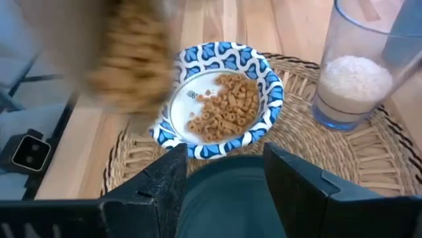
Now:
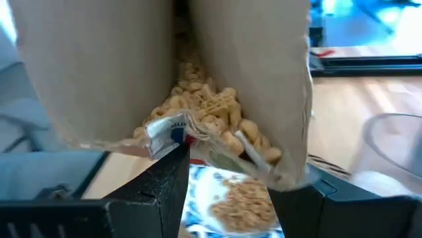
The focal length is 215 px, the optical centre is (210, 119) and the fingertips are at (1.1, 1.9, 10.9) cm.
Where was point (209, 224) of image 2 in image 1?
[185, 138]
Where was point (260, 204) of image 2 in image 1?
[236, 112]
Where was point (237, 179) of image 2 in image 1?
[212, 93]
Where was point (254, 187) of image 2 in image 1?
[228, 97]
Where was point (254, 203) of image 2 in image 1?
[229, 112]
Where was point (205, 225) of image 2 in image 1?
[180, 139]
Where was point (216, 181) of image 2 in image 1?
[191, 99]
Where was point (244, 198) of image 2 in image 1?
[219, 109]
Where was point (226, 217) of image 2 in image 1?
[203, 130]
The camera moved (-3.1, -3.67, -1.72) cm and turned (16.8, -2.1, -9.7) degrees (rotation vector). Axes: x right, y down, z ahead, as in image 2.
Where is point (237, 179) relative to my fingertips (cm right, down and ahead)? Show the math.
In image 1: (212, 93)
Lens distortion: small
Corrected for the turn = (212, 93) rotated by (-16.8, 2.1, 9.7) degrees = (219, 158)
Shift in y = 158 - 179 = -21 px
Pixels from centre = 158 - 119 = 39 px
Depth = (focal length × move down - pixels from centre × move ahead) / shift = (215 × (-3.67) - 39 × (-1.72)) / (-21) = (-789.05 - (-67.08)) / (-21) = -721.97 / (-21) = 34.4 cm
Right of the camera = (x - centre x) × depth / focal length = (237 - 210) × 34.4 / 215 = 4.3 cm
Down from the camera = (y - centre y) × depth / focal length = (179 - 119) × 34.4 / 215 = 9.6 cm
Offset = (right, down, depth) - fingertips = (4.3, 9.6, 34.4) - (1.1, 1.9, 10.9) = (3.2, 7.7, 23.5) cm
Between the fingers? no
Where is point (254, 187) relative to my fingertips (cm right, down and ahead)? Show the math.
In image 1: (228, 97)
Lens distortion: small
Corrected for the turn = (228, 97) rotated by (-16.8, 2.1, 9.7) degrees = (234, 165)
Shift in y = 165 - 187 = -22 px
Pixels from centre = 165 - 119 = 46 px
Depth = (focal length × move down - pixels from centre × move ahead) / shift = (215 × (-3.67) - 46 × (-1.72)) / (-22) = (-789.05 - (-79.12)) / (-22) = -709.93 / (-22) = 32.3 cm
Right of the camera = (x - centre x) × depth / focal length = (254 - 210) × 32.3 / 215 = 6.6 cm
Down from the camera = (y - centre y) × depth / focal length = (187 - 119) × 32.3 / 215 = 10.2 cm
Offset = (right, down, depth) - fingertips = (6.6, 10.2, 32.3) - (1.1, 1.9, 10.9) = (5.5, 8.3, 21.4) cm
Between the fingers? no
